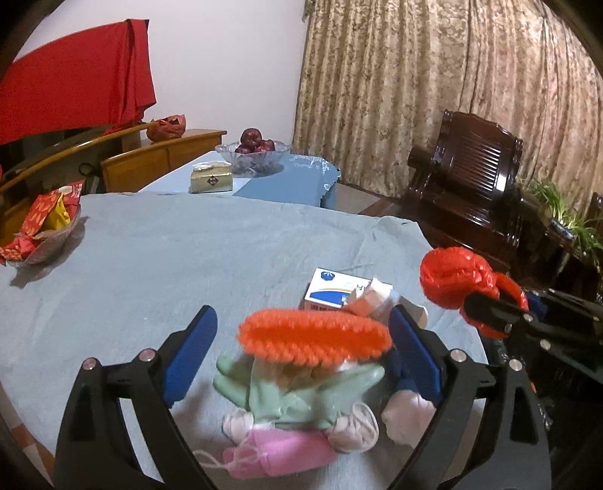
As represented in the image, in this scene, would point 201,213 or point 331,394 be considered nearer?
point 331,394

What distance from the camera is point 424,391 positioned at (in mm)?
64

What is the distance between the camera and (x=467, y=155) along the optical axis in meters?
1.323

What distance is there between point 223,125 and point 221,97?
0.840 ft

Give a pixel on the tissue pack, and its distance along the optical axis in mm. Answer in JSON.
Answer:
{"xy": [211, 180], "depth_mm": 560}

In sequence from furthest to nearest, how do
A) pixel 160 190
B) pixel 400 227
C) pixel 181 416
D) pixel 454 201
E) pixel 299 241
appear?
pixel 454 201, pixel 160 190, pixel 400 227, pixel 299 241, pixel 181 416

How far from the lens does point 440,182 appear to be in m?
1.489

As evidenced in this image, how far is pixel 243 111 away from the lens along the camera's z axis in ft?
5.770

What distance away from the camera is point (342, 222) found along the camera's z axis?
1.554ft

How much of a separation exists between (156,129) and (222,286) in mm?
1262

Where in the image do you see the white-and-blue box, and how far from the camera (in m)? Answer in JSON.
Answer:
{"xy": [335, 292], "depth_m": 0.268}

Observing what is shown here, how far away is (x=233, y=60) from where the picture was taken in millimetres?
1397

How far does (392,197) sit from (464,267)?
7.089ft

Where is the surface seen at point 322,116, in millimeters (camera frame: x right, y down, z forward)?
(196, -1368, 2136)

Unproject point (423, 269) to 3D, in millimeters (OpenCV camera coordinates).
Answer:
(83, 15, 146)

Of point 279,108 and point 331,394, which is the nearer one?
point 331,394

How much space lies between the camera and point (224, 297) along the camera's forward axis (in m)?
0.291

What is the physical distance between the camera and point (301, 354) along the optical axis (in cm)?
12.5

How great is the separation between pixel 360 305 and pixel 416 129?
206.9 cm
